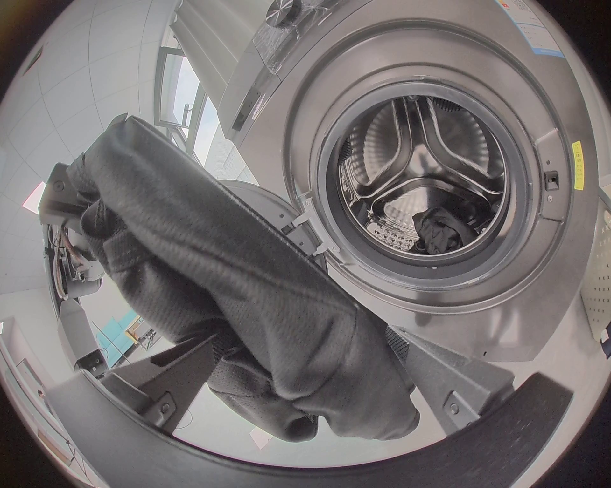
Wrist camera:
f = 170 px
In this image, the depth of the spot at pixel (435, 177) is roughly 36.2 centimetres.
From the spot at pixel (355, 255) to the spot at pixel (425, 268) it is 14.7 centimetres.
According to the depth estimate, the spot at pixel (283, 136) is 25.5 centimetres from the camera.
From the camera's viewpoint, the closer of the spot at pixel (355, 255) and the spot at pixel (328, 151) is the spot at pixel (328, 151).
